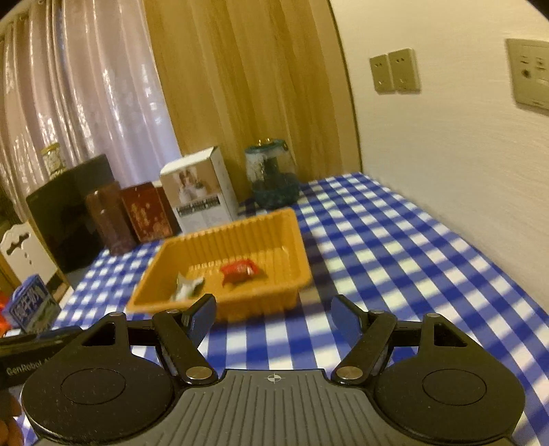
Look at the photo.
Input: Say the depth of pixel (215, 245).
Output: 48.9 centimetres
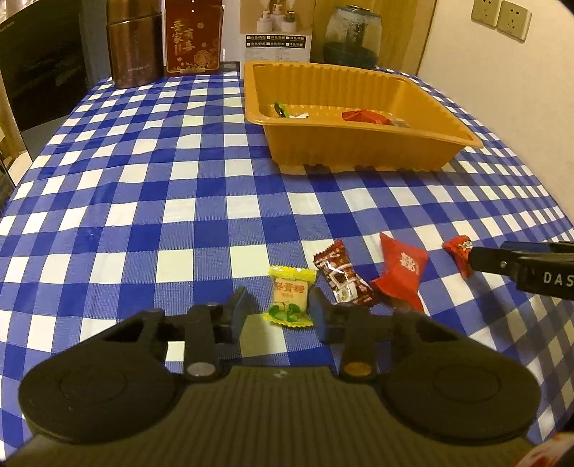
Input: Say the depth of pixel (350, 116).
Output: 32.1 centimetres
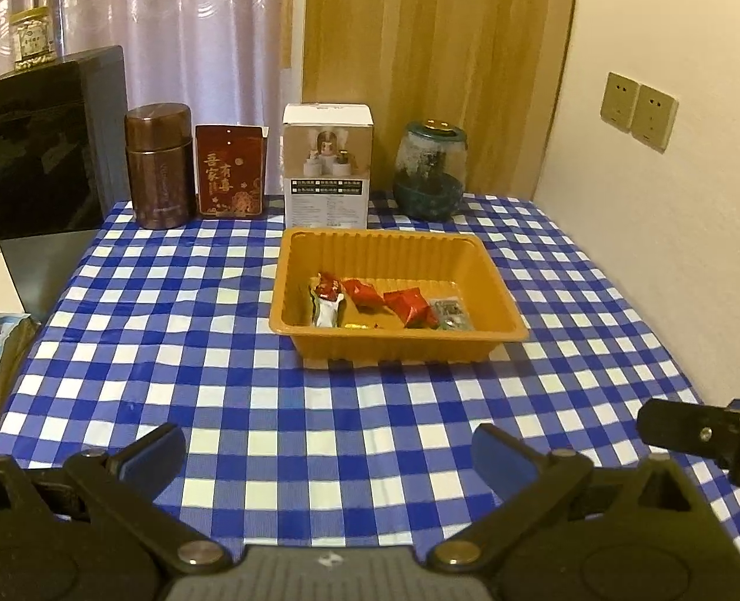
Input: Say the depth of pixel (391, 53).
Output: 67.0 centimetres
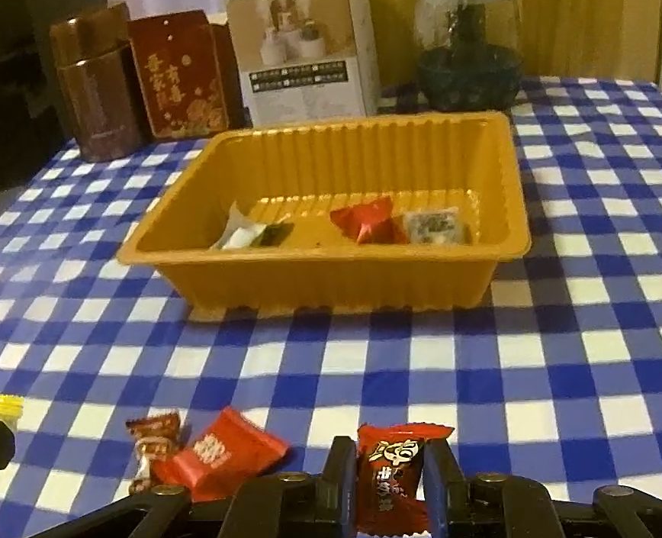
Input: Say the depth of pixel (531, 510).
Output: 7.6 centimetres
